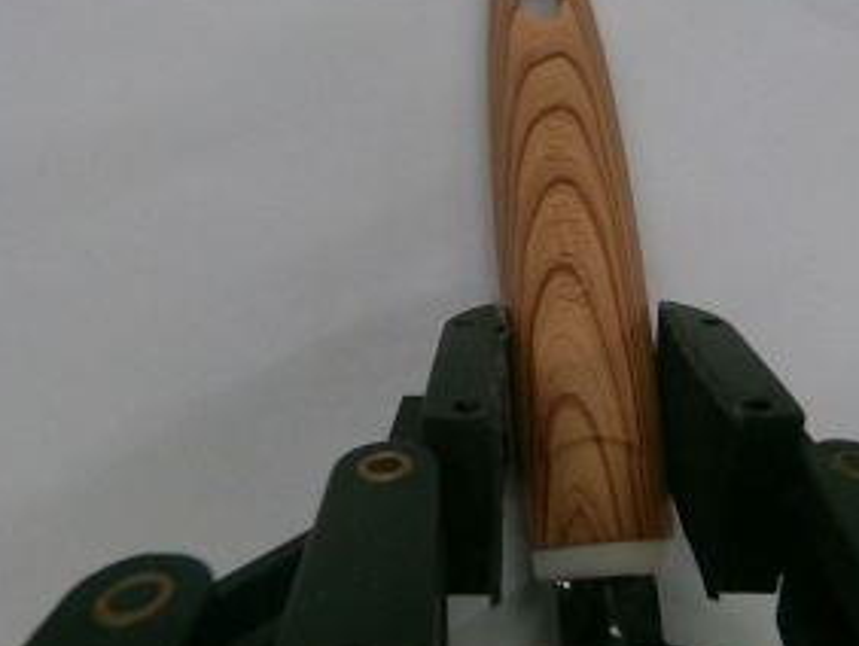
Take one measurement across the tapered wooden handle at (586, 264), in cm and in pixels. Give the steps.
True size: about 2.1 cm
Edge pixels: (502, 274), (641, 258)
Size in the image = sqrt((641 - 502)^2 + (274 - 258)^2) = 140 px
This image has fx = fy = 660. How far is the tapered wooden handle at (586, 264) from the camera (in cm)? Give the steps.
Distance = focal length * true size / size in the image = 660 * 2.1 / 140 = 9.9 cm
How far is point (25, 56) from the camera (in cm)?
13.0
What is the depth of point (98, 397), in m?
0.11
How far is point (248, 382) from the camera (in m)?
0.11
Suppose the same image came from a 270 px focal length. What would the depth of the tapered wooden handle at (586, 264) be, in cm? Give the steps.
Distance = focal length * true size / size in the image = 270 * 2.1 / 140 = 4.0 cm
